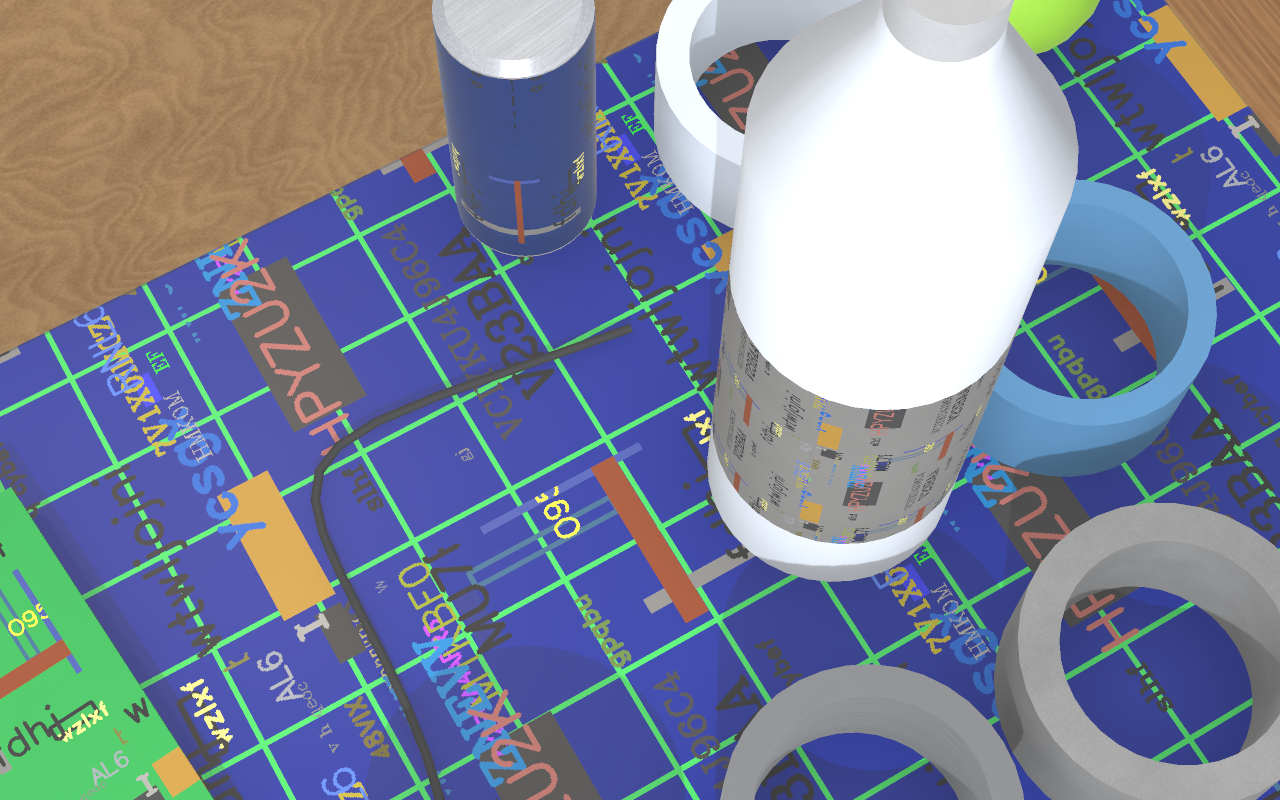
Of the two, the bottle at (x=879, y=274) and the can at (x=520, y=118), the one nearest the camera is the bottle.
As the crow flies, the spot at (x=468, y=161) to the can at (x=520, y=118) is 4.6 cm.
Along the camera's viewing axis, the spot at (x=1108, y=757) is 70.0 cm out.
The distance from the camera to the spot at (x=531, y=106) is 71.9 cm.
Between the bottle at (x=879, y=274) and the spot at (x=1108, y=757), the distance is 22.3 cm.
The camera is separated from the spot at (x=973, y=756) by 70.2 cm.
